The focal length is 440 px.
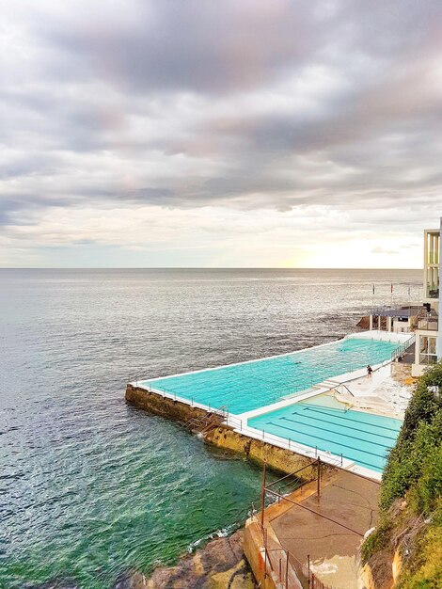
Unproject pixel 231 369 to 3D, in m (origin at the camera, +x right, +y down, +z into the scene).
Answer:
(0.99, 6.85, 40.50)

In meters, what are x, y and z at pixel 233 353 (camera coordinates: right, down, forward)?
(1.56, 7.24, 54.47)

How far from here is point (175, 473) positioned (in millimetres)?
23000

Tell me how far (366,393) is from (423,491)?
69.3 ft

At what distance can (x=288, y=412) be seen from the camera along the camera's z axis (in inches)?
1122

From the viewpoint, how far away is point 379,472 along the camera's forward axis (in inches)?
792

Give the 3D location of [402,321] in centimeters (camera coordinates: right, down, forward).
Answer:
(2353, 347, 5719)

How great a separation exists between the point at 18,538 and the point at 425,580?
54.4 ft

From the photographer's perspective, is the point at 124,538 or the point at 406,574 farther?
the point at 124,538

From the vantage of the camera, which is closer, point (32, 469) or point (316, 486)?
point (316, 486)

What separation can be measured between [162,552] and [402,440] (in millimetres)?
9757

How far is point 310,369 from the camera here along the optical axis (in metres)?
40.0

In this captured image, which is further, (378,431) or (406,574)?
(378,431)

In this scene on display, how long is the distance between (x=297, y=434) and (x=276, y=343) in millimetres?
36599

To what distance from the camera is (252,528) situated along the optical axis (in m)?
15.3

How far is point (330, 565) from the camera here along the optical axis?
13.0m

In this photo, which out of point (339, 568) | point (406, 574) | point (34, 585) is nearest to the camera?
point (406, 574)

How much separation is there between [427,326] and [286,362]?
50.2 ft

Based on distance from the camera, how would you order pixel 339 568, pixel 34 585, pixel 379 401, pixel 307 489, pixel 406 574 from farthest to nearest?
pixel 379 401 > pixel 307 489 > pixel 34 585 > pixel 339 568 > pixel 406 574

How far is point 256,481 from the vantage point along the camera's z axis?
2197cm

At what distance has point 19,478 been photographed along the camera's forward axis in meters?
23.0

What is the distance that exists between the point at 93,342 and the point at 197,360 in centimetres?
1982

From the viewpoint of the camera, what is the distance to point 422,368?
104 feet
